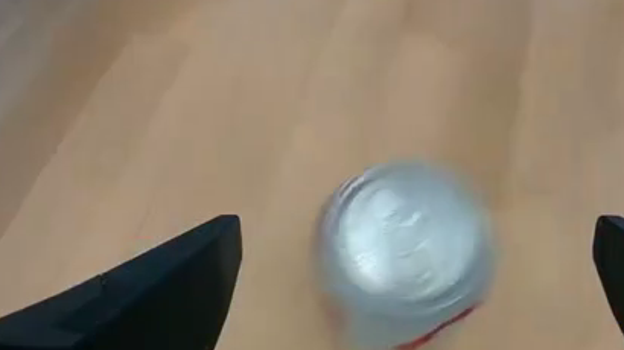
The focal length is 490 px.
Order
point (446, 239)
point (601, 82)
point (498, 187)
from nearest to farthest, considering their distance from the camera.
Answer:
1. point (446, 239)
2. point (498, 187)
3. point (601, 82)

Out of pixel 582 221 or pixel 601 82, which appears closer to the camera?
pixel 582 221

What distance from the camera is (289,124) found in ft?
1.070

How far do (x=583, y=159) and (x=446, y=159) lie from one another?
9.0 cm

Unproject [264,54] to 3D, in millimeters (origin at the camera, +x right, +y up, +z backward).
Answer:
(-33, 86, -353)

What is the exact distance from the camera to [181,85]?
0.345 metres

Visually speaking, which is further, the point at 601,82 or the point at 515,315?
the point at 601,82

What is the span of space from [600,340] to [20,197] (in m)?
0.344

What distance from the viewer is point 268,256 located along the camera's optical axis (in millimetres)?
288

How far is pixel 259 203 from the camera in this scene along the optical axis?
303 millimetres

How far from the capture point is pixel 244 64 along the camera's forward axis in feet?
1.149

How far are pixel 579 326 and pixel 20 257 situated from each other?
31.4 cm

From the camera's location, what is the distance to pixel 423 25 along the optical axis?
35.6cm

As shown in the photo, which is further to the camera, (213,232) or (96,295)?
(213,232)

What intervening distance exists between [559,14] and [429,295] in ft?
0.978

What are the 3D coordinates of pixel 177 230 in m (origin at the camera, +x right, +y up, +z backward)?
(-0.077, -0.032, -0.300)

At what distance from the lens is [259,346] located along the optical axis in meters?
0.268

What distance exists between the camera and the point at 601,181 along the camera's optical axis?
29.2 centimetres

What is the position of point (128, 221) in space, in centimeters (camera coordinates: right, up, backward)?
(-10.6, -2.7, -30.4)

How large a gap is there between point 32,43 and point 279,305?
0.860 feet

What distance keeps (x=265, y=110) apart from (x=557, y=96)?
0.659 feet

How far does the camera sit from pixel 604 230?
9.7 centimetres

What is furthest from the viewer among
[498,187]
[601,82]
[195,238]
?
[601,82]
